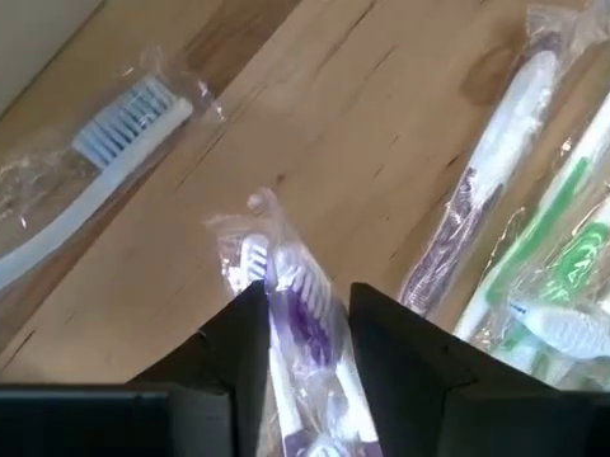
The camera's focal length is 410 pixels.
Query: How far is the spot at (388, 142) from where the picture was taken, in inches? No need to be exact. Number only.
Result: 5
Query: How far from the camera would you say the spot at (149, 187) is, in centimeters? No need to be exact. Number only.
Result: 11
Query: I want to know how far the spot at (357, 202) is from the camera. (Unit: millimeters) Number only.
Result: 134
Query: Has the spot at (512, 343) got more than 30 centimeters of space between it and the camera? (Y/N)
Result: N
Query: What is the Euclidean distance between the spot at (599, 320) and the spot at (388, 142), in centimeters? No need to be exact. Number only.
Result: 10
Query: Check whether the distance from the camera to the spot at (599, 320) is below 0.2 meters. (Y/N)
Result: Y
